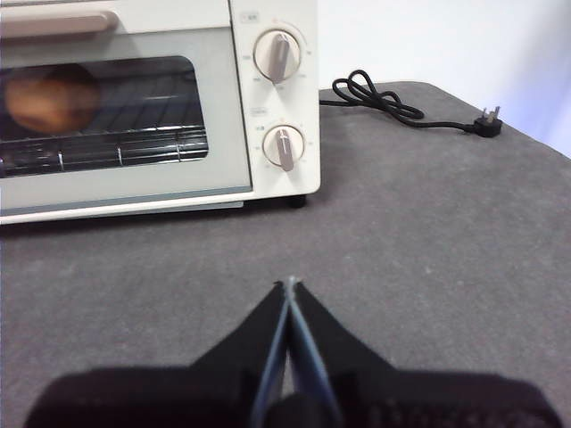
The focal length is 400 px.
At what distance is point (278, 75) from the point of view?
12.39 inches

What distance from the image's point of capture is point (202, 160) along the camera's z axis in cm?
35.9

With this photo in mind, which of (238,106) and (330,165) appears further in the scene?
(330,165)

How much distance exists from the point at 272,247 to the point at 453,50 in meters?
0.629

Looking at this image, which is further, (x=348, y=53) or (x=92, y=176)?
(x=348, y=53)

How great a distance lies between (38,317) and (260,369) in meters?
0.289

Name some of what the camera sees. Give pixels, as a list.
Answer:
- wire rack (117, 152)
- black power cord (401, 107)

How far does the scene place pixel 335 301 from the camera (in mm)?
305

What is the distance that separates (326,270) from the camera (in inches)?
13.18

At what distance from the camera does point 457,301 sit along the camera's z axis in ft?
0.989

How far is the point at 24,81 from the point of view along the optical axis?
306mm

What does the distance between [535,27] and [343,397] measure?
3.020ft

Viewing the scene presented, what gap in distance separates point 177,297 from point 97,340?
0.060m

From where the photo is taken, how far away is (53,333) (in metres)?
0.285

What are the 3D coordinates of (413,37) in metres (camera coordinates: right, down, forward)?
(0.227, -0.329, 0.759)

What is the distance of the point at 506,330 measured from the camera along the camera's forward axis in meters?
0.278

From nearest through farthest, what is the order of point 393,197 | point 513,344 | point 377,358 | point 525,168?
point 377,358
point 513,344
point 393,197
point 525,168

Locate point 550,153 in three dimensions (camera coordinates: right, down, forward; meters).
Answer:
(0.324, -0.074, 0.509)
